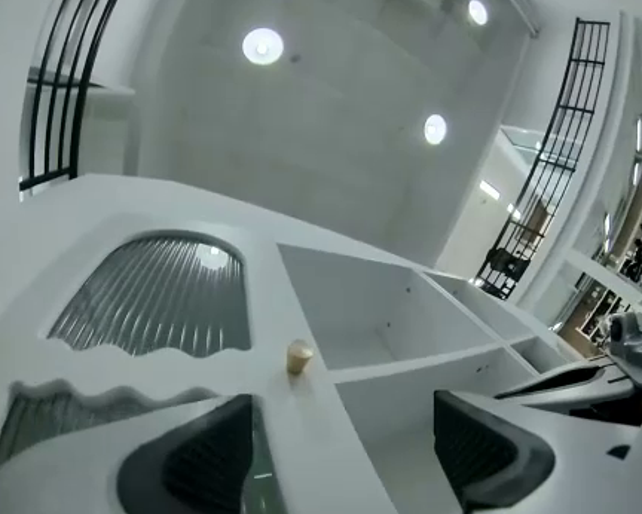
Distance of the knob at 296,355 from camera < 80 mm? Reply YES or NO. NO
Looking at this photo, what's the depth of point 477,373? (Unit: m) approx. 0.341 m
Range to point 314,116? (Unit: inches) approx. 161.8 in
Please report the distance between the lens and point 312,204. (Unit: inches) approx. 196.4 in
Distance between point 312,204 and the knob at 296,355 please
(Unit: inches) approx. 196.6 in
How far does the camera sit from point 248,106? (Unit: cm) approx. 371.3 cm
